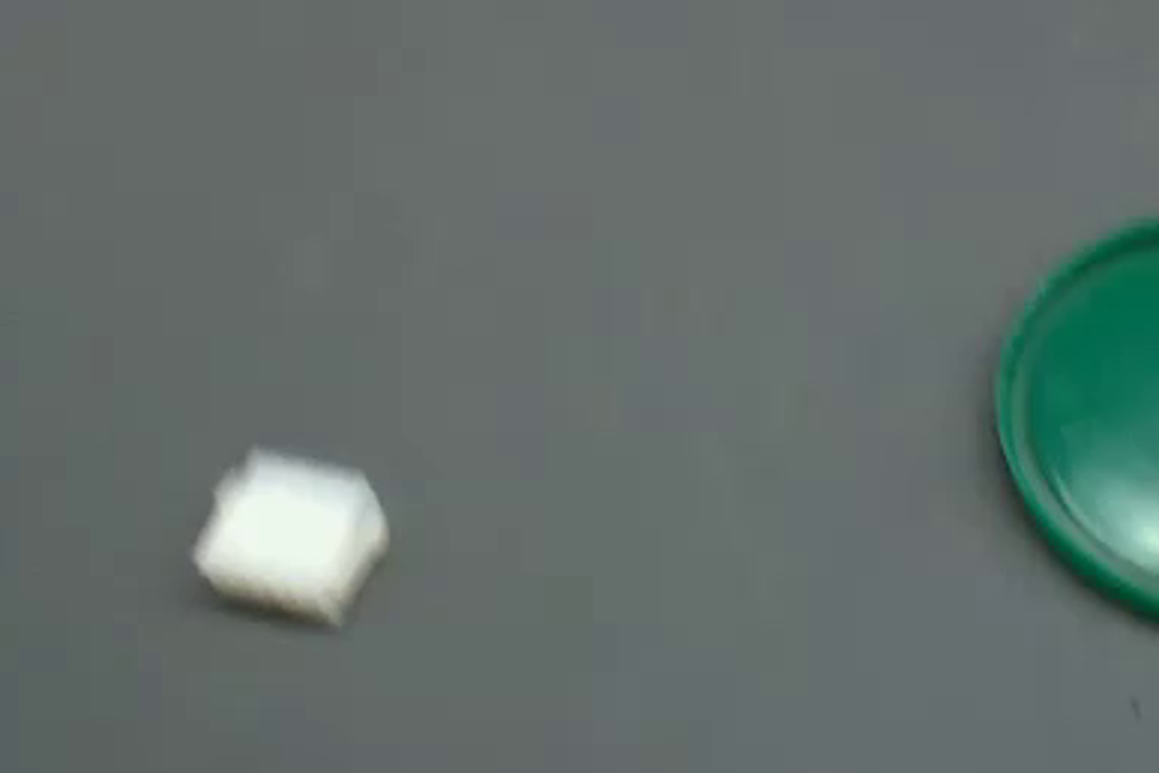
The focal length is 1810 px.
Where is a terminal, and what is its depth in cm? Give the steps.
Position in the image: (291, 534)
Opposite edges: (208, 514), (382, 558)
Size in the image = sqrt((382 - 208)^2 + (558 - 514)^2) = 179 px
Actual size ≈ 3.1 cm
Distance from the camera = focal length * actual size / size in the image = 1810 * 3.1 / 179 = 31.3 cm
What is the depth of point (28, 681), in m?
0.32
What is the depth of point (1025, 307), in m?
0.33
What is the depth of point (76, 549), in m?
0.34
